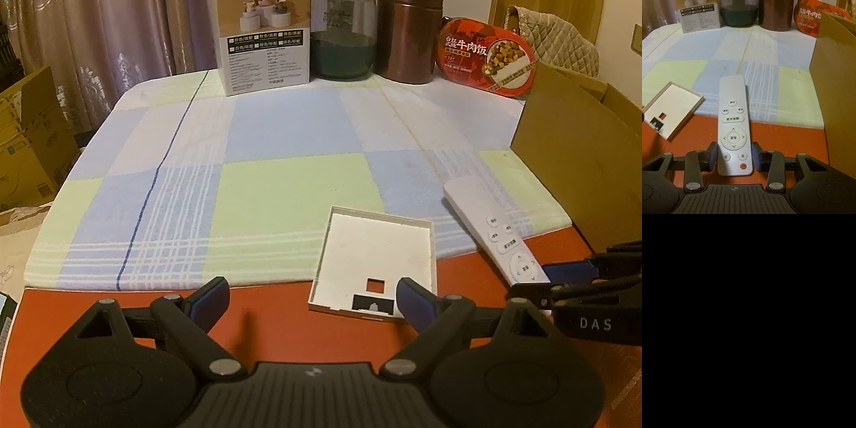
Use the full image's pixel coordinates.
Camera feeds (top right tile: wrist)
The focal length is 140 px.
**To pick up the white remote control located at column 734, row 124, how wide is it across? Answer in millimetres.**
33 mm.

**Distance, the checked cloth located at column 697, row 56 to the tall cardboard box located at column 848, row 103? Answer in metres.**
0.299 m.

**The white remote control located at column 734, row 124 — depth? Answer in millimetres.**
149 mm.

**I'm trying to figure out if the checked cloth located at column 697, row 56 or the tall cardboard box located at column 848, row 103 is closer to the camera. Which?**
The tall cardboard box.

